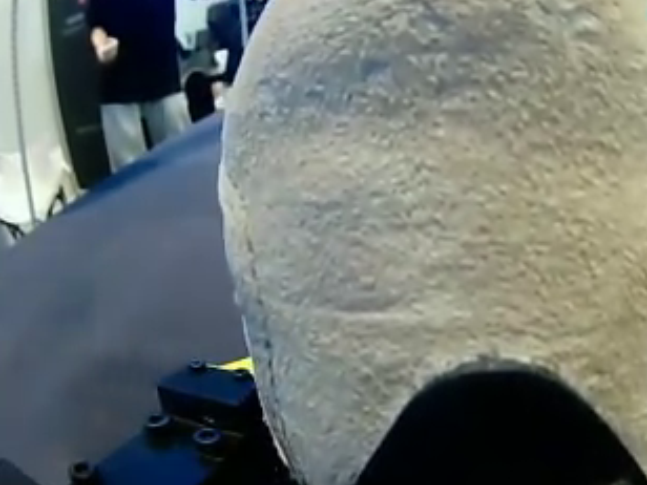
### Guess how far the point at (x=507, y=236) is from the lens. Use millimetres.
46 millimetres

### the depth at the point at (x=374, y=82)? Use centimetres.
5.0 centimetres

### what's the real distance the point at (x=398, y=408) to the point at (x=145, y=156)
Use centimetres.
52.1 centimetres

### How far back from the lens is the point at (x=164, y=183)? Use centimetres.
38.8 centimetres

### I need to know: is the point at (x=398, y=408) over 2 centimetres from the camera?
Yes

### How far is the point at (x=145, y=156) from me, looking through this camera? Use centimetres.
50.5 centimetres

